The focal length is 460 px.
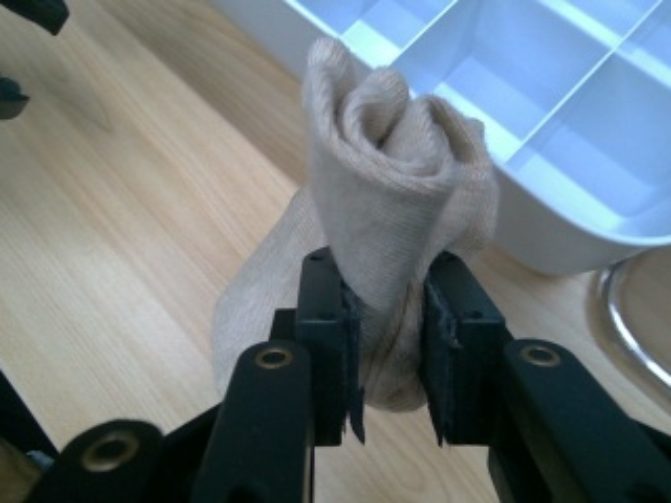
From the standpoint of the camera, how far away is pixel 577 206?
21.8 centimetres

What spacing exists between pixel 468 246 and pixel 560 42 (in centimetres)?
14.4

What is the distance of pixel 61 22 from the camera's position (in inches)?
8.79

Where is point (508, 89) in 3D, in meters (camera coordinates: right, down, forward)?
(0.090, -0.084, 0.235)

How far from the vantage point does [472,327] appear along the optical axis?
7.2cm

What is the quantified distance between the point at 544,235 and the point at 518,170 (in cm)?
7.0

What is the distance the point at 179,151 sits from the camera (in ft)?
0.829

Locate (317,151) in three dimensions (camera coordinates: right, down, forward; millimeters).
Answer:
(-3, -17, 79)

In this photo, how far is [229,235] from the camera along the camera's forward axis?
0.779 feet

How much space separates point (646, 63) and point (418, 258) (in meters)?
0.228

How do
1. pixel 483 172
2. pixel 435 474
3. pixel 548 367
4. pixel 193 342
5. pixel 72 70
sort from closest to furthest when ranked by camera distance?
pixel 548 367 → pixel 483 172 → pixel 435 474 → pixel 193 342 → pixel 72 70

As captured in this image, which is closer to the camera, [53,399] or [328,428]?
[328,428]

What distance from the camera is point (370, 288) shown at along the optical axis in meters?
0.085

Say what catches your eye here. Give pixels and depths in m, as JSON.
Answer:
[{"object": "rolled-up beige sock", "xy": [388, 200], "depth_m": 0.076}]

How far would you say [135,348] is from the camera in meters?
0.229

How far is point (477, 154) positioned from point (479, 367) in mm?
40

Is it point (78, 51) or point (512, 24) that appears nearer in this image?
point (512, 24)

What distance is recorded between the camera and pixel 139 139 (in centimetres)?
25.8
